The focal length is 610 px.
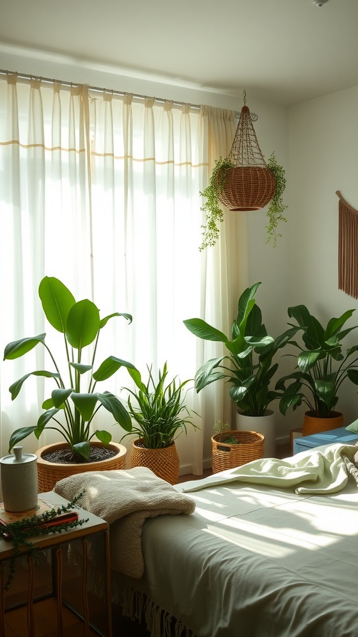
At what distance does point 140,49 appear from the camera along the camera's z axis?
3.80 meters

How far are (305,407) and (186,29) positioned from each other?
3.24 meters

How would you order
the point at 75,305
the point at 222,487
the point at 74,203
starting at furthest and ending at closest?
the point at 74,203, the point at 75,305, the point at 222,487

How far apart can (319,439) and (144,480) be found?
160 centimetres

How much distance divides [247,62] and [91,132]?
1147 millimetres

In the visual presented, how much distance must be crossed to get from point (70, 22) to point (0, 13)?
1.23ft

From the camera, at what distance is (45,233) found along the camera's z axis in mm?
3878

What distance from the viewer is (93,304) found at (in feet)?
11.1

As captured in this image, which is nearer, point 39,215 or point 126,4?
point 126,4

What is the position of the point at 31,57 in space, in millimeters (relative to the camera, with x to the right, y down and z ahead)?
(-942, -1658, 3869)

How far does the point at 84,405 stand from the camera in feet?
9.88

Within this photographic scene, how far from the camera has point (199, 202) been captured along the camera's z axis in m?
4.58

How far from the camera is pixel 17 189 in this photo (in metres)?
3.74

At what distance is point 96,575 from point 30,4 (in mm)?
2786

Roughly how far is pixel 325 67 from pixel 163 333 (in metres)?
2.18

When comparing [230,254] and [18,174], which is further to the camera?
[230,254]

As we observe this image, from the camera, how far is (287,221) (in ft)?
17.3

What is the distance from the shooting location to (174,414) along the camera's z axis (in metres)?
3.99

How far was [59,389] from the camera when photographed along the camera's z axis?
3114 mm

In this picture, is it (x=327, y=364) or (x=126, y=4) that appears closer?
(x=126, y=4)

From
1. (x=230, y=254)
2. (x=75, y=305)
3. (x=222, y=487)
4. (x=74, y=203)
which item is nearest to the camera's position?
(x=222, y=487)

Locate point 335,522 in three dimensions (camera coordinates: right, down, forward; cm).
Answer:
(61, 80, 238)

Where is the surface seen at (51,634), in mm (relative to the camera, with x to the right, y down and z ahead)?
(-493, 1222, 2347)
